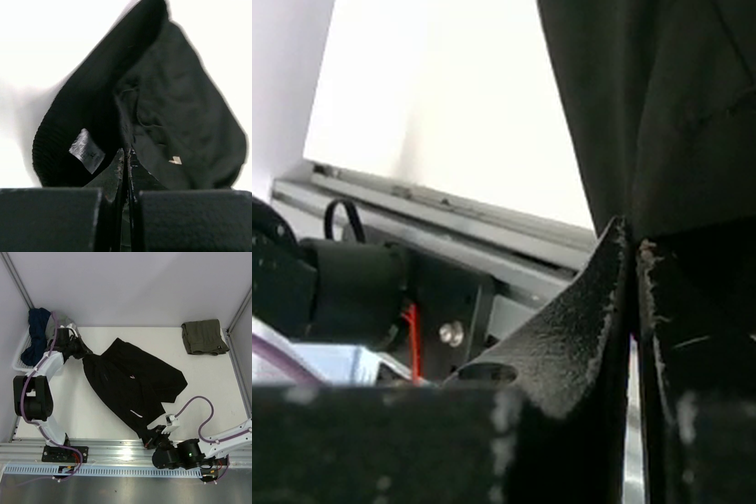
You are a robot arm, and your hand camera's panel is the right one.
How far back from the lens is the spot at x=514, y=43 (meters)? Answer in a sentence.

Measured from the camera, the spot at x=514, y=43 is 0.466 m away.

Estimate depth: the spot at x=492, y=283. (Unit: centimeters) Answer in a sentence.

The z-distance from the camera to the spot at x=492, y=283 is 42.0 cm.

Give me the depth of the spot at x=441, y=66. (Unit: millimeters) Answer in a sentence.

The distance between the lens and the spot at x=441, y=66 is 546 mm.

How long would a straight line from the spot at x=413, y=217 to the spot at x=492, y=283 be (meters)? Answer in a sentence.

distance from the spot at x=413, y=217 to the spot at x=492, y=283 is roughly 0.133 m

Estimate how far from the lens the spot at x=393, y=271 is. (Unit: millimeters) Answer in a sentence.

From the viewpoint of this photo, the spot at x=393, y=271 is 478 mm away.

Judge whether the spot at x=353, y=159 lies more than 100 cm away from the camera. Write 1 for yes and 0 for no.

0

